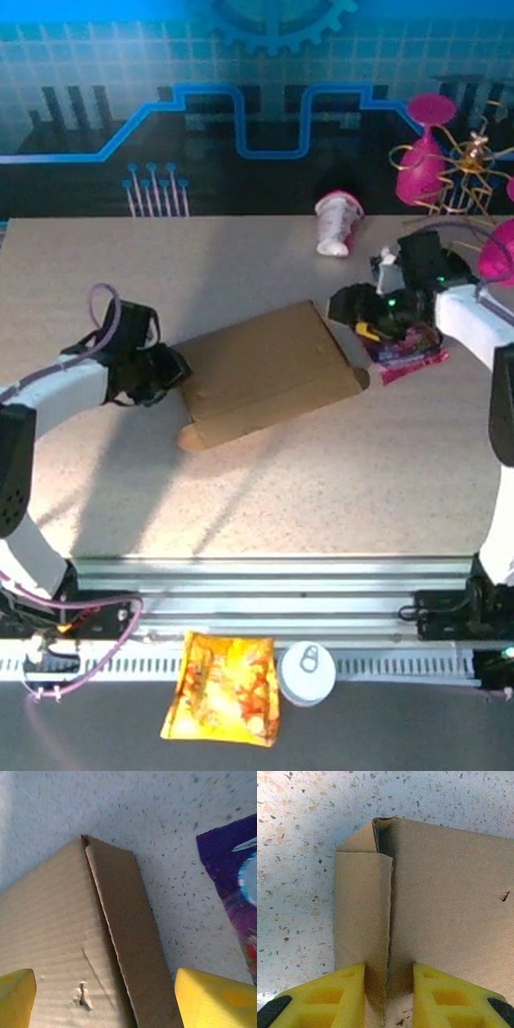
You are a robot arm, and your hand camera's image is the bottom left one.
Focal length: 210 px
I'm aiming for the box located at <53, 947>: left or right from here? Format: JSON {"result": "left"}
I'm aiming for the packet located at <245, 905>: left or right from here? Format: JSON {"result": "right"}
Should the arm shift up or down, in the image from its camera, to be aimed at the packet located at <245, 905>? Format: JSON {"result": "up"}
